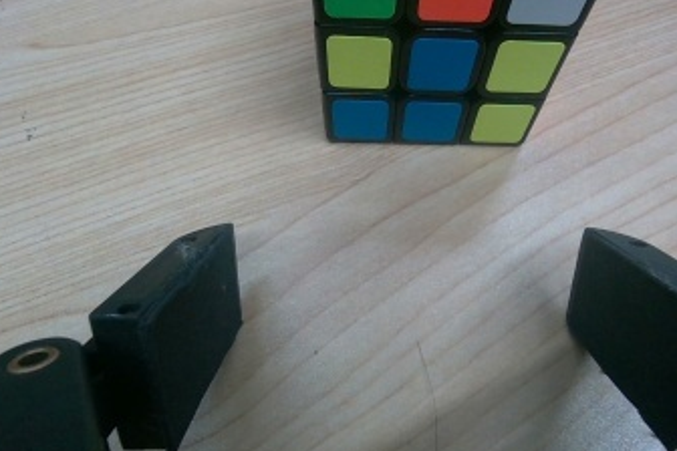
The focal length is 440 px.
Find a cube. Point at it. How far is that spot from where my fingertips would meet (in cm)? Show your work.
Where the fingertips would meet: pixel (404, 263), depth ≈ 11.2 cm
Cube: pixel (440, 63), depth ≈ 9.8 cm
Ahead = object depth - fingertip depth = 9.8 - 11.2 = -1.4 cm
Right of the fingertips ≈ 0.7 cm
Down from the fingertips ≈ -4.6 cm
Straight-line distance = √(ahead² + right² + down²) = √((-1.4)² + 0.7² + (-4.6)²) = 4.9 cm
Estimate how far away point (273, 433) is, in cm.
8.9
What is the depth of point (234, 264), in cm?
8.8
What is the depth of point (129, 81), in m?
0.14
